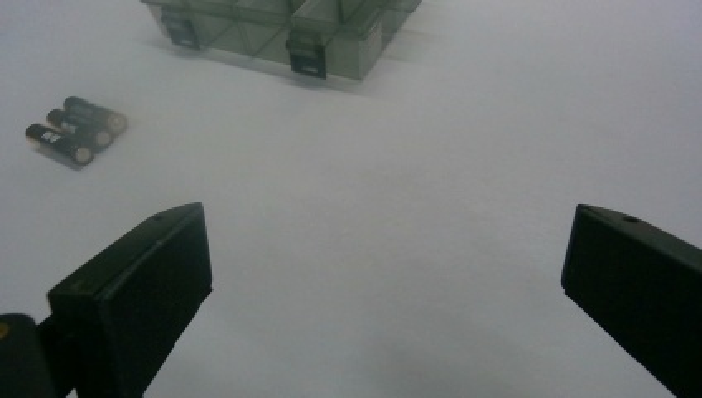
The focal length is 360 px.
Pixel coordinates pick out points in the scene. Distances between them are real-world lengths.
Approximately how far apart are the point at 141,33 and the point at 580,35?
1.205 feet

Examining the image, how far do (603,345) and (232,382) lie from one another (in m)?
0.153

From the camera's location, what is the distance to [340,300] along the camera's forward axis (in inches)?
6.50

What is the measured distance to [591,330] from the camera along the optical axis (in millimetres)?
150

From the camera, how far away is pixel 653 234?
0.073m

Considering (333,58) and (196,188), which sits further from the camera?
(333,58)

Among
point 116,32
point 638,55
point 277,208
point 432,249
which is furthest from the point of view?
point 116,32

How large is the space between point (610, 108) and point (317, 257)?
0.203 meters

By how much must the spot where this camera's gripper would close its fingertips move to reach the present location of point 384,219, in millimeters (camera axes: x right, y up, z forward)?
(9, -4, 76)

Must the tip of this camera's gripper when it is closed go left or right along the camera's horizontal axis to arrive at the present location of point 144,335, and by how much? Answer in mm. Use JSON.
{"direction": "left", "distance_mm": 46}

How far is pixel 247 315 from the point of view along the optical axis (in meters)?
0.164

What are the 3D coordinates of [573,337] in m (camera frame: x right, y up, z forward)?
(0.093, -0.058, 0.148)

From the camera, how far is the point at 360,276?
0.171m

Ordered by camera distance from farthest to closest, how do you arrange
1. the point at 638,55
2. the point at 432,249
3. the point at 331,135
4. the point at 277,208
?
the point at 638,55 → the point at 331,135 → the point at 277,208 → the point at 432,249

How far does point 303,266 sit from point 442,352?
7.4 centimetres

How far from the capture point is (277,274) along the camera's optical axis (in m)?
0.175

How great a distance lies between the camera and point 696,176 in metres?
0.189

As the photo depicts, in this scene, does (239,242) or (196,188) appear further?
(196,188)

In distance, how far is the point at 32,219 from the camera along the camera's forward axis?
0.682 feet

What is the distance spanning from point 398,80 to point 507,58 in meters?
0.082

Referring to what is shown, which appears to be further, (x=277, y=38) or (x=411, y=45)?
(x=411, y=45)

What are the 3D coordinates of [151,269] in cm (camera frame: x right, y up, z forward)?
(-3.7, -1.3, 6.7)

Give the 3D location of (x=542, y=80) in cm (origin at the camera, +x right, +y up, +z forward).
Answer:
(13.1, 8.0, 24.3)

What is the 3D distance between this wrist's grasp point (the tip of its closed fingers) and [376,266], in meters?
0.067

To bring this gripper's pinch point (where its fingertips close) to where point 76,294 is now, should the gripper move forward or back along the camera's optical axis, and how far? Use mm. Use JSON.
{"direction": "back", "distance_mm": 57}

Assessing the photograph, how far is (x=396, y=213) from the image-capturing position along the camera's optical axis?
190mm

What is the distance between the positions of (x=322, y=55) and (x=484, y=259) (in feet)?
0.541
